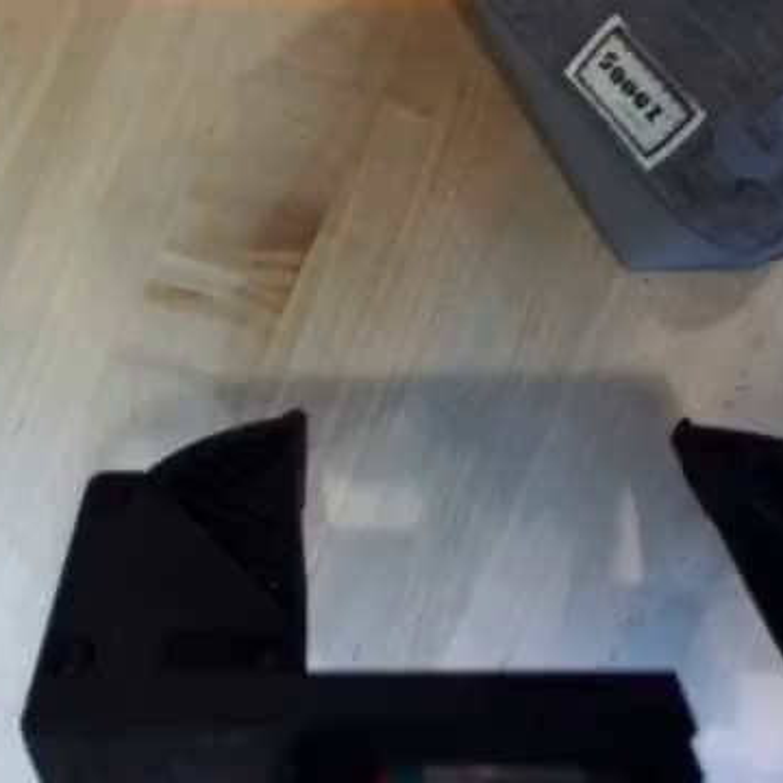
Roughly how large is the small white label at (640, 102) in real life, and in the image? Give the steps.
Actual size ≈ 3.5 cm
Edges: (589, 44), (678, 145)
Size in the image = sqrt((678 - 589)^2 + (145 - 44)^2) = 135 px
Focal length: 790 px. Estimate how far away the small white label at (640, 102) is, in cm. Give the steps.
Depth = focal length * actual size / size in the image = 790 * 3.5 / 135 = 20.5 cm
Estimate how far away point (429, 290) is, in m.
0.257
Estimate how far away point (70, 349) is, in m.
0.267
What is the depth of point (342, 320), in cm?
25.9
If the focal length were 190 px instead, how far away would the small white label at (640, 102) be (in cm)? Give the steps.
Depth = focal length * actual size / size in the image = 190 * 3.5 / 135 = 4.9 cm
